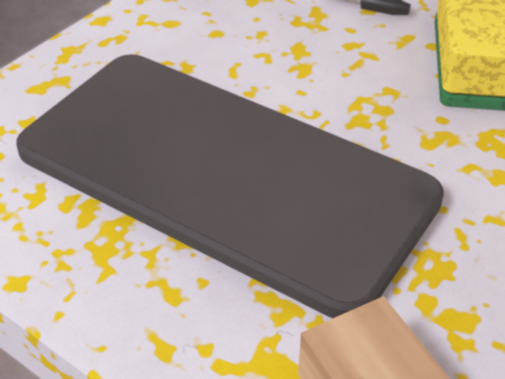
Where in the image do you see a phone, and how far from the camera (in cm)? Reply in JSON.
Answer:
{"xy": [237, 181], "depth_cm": 28.5}

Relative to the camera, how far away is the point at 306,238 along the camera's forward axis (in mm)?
267

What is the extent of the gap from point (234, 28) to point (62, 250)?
0.452ft

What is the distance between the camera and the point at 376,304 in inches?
9.22

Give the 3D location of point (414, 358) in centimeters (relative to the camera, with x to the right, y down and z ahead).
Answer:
(4.3, 4.4, 22.2)

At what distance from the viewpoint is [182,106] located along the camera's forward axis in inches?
12.35

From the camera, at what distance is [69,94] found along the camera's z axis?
12.55 inches

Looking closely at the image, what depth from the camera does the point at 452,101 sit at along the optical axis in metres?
0.324

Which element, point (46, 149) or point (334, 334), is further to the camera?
point (46, 149)

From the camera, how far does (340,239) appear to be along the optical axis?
0.875 ft

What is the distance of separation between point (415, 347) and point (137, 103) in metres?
0.145

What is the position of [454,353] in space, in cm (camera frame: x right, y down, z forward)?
(5.9, 4.8, 24.6)

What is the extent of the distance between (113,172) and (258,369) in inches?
3.49

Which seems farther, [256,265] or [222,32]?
[222,32]

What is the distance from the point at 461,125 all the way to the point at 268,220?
0.307ft

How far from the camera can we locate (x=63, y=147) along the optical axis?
297 mm

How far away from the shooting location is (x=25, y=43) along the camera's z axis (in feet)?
5.549

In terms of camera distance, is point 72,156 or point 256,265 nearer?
point 256,265
